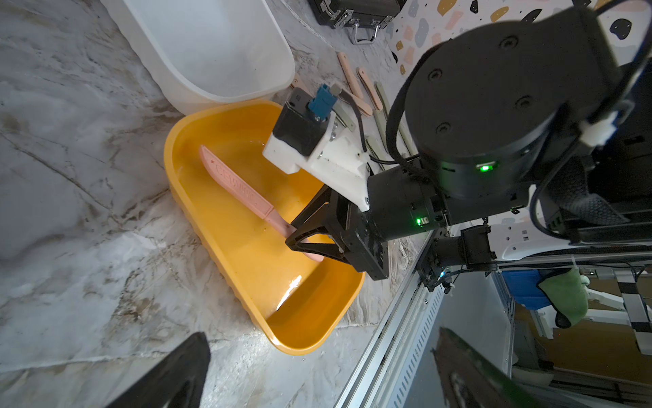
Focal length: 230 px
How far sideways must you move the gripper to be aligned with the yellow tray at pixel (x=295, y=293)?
Something like 3.4 centimeters to the left.

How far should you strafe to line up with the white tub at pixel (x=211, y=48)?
That's 14.2 centimeters to the left.

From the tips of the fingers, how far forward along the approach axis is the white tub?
28.9 centimeters from the fingertips.

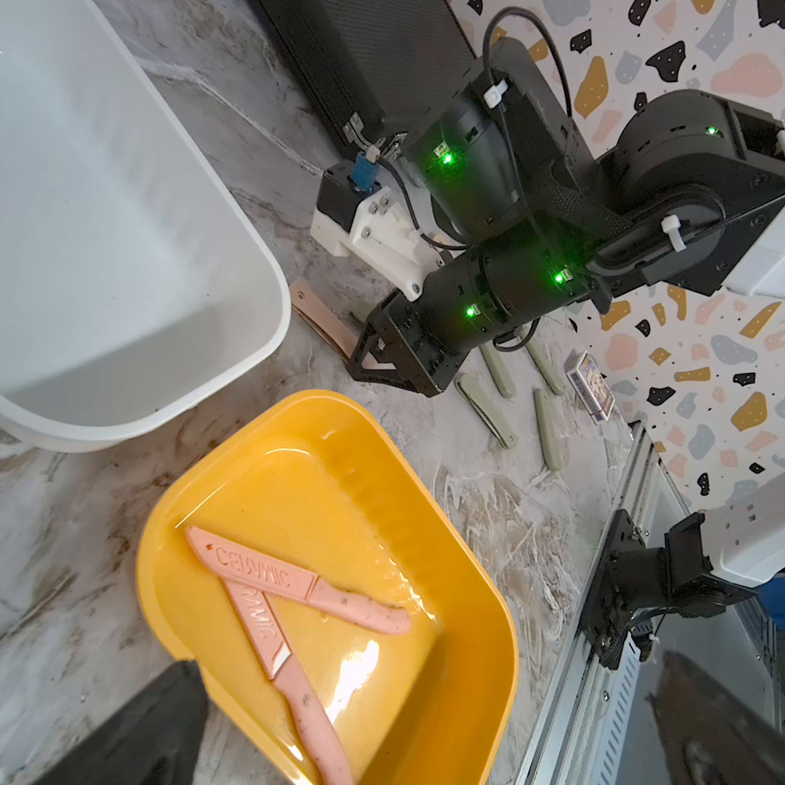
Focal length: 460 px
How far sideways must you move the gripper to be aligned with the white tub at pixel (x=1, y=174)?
Something like 23.5 centimeters to the left.

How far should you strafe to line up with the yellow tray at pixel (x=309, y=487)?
That's 8.4 centimeters to the left.

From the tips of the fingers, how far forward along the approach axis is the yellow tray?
20.1 centimeters from the fingertips.

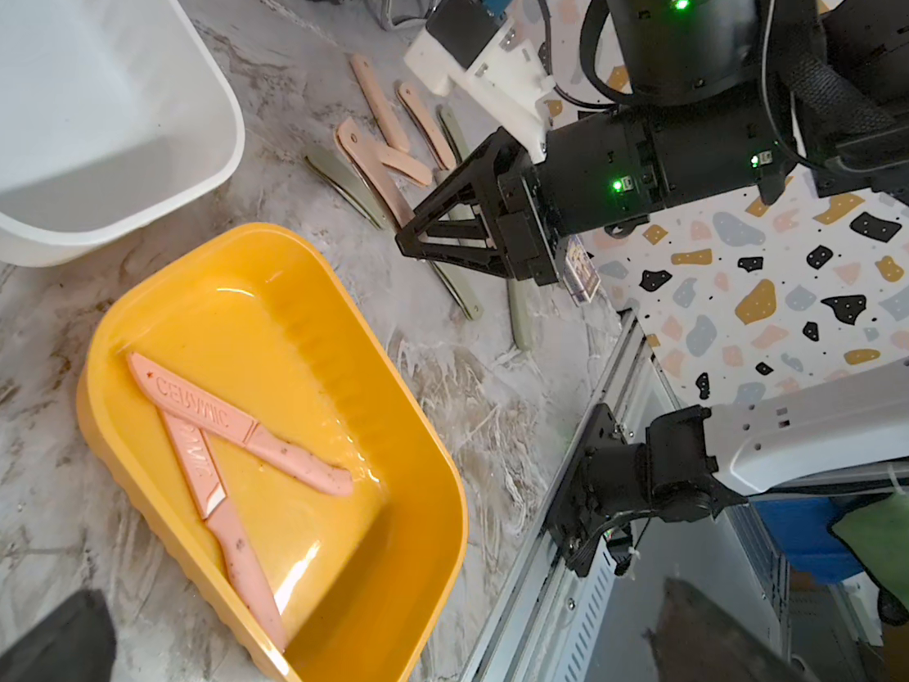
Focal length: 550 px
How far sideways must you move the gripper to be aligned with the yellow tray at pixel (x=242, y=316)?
Something like 9.2 centimeters to the left.

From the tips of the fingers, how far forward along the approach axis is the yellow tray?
25.5 centimeters from the fingertips.

